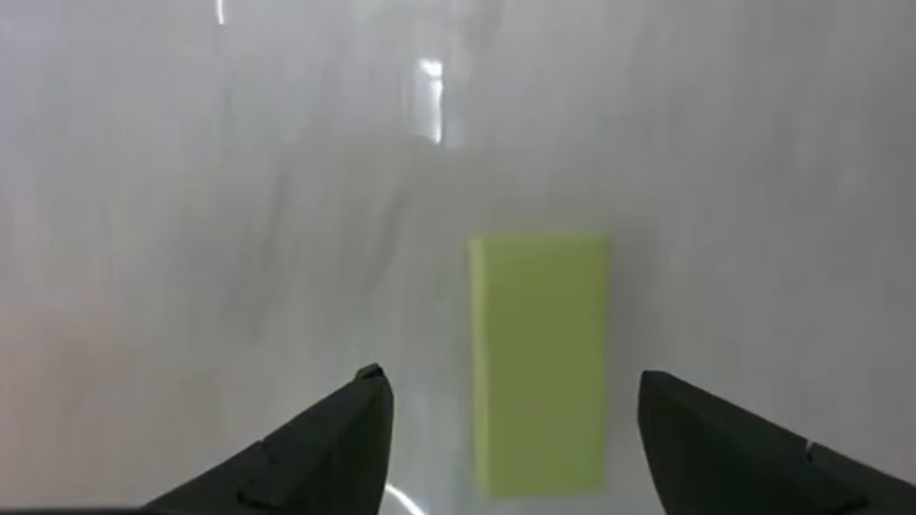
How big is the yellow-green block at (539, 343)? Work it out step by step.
Physical size ≈ 6.3 cm
Endpoints: (539, 233), (539, 494)
Size in pixels = 494 - 233 = 261 px
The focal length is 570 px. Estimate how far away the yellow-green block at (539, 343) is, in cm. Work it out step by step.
Depth = focal length × physical size / size in pixels = 570 × 6.3 / 261 = 13.8 cm
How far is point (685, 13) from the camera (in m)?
0.137
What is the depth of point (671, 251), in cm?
14.7
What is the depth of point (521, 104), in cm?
13.4
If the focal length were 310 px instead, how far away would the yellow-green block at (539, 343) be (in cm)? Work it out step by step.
Depth = focal length × physical size / size in pixels = 310 × 6.3 / 261 = 7.5 cm
